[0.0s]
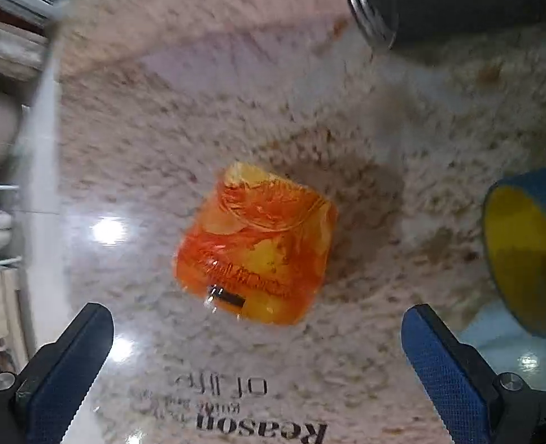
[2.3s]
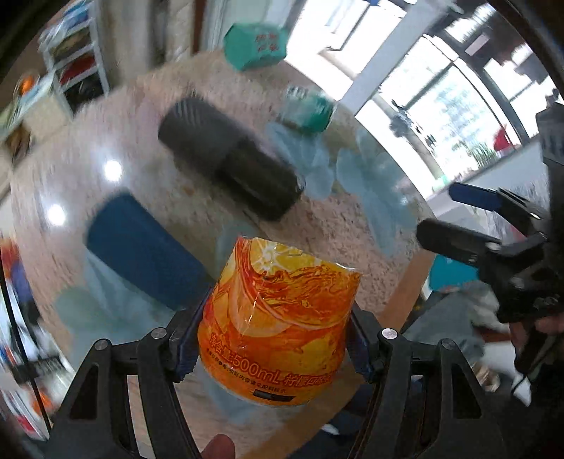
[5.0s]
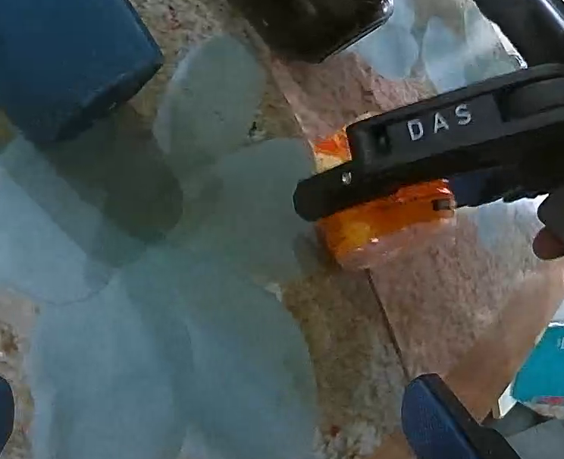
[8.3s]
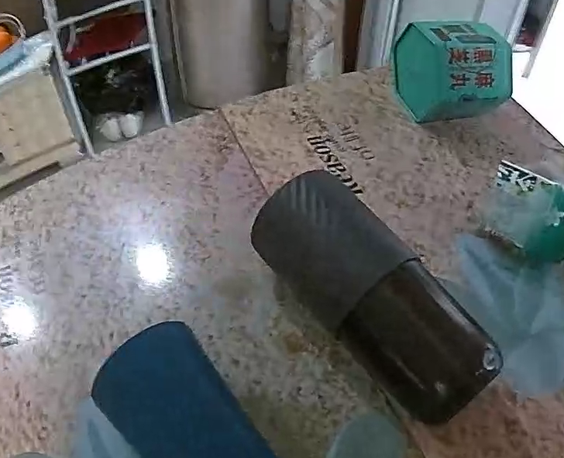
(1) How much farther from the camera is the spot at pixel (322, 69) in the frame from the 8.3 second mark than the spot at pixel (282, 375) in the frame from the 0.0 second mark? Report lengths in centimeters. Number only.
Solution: 142.0
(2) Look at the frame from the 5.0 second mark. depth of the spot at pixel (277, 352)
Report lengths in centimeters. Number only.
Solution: 21.5
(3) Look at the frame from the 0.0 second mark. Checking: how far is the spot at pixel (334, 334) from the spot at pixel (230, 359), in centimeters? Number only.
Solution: 6.5
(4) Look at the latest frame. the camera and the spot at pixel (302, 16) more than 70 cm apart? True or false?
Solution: True
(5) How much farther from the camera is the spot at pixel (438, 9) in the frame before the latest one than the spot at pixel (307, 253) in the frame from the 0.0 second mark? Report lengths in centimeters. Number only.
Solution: 23.7
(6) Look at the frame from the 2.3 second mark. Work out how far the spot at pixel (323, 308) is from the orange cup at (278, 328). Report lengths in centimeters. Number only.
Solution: 1.8
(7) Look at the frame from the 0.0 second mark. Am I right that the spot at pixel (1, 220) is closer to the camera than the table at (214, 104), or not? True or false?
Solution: False
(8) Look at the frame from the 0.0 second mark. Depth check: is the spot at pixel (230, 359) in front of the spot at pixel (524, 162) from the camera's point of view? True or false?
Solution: False
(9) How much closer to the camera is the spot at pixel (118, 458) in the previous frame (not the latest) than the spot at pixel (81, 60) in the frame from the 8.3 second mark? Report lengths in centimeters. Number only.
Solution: 128.1
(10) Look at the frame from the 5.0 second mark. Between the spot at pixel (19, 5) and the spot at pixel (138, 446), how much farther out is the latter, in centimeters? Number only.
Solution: 4.8
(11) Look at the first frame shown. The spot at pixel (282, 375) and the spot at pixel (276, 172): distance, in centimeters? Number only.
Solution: 11.9
